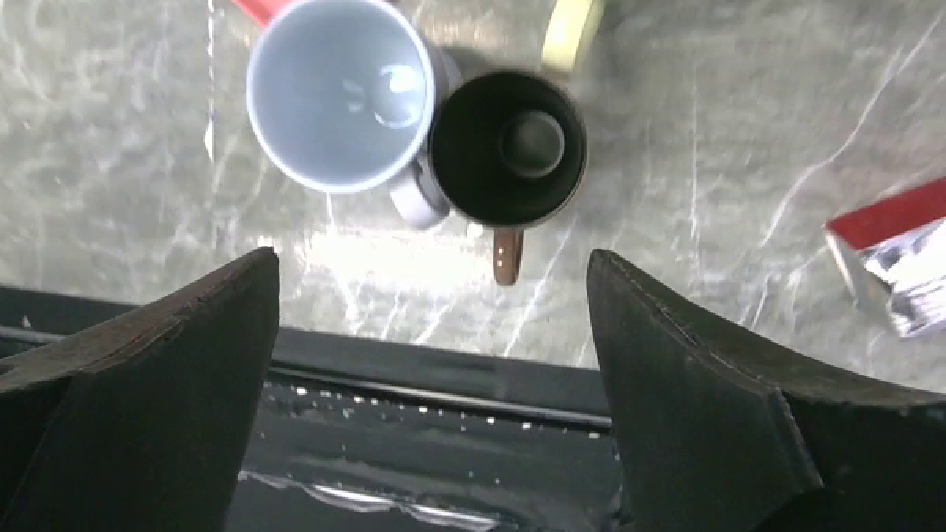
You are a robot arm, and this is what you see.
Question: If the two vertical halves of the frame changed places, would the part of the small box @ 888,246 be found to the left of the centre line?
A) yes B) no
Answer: A

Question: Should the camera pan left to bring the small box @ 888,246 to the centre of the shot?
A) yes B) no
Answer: B

